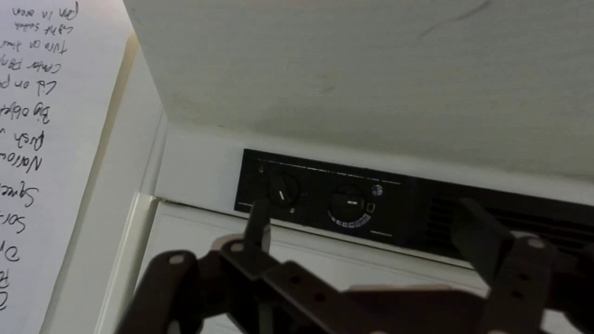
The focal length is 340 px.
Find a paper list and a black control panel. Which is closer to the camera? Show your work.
Paper list: pixel (51, 138), depth ~ 33.9 cm
Black control panel: pixel (316, 185), depth ~ 25.4 cm
Depths: 25.4 < 33.9
Closer: black control panel
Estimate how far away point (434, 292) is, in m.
0.095
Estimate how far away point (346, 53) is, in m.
0.173
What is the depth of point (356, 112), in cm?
21.3
